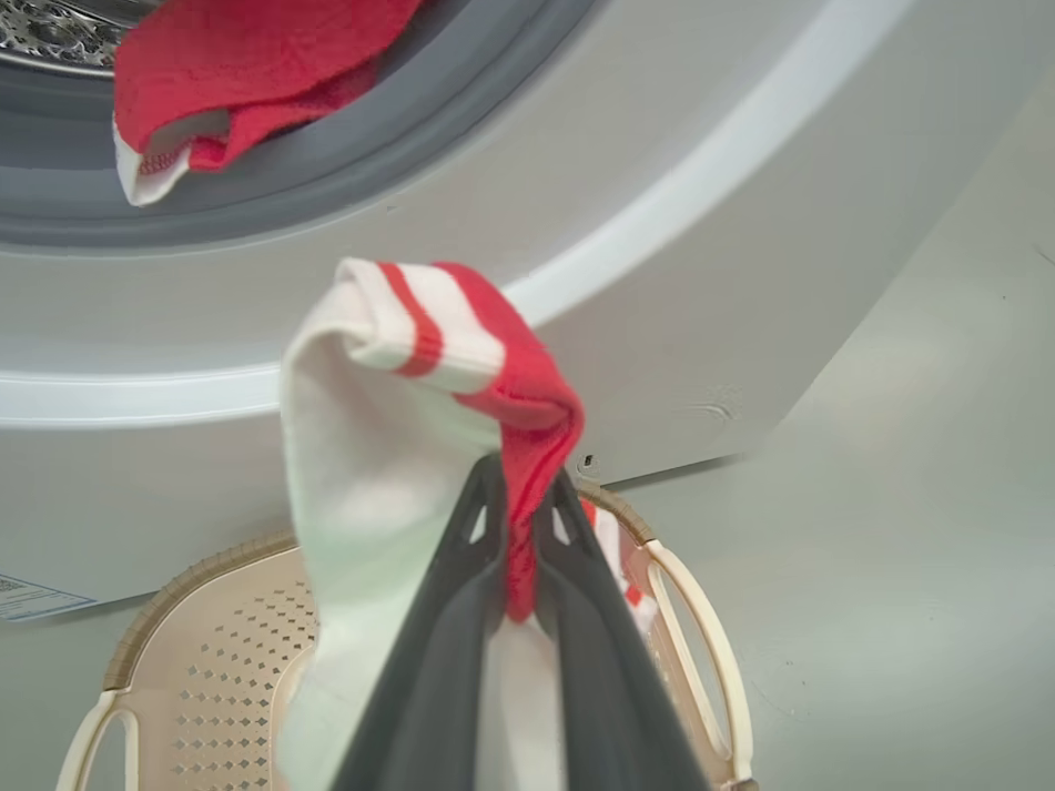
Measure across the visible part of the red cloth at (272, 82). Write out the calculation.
Real size ≈ 7.3 cm
Edges: (115, 82), (374, 82)
Size in the image = 374 - 115 = 259 px
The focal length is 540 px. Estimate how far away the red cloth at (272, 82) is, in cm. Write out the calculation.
Distance = focal length × real size / size in the image = 540 × 7.3 / 259 = 15.2 cm
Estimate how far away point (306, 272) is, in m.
0.206
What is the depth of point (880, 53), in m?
0.174
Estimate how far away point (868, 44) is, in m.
0.171
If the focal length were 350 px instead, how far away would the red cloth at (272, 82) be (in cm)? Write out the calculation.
Distance = focal length × real size / size in the image = 350 × 7.3 / 259 = 9.9 cm
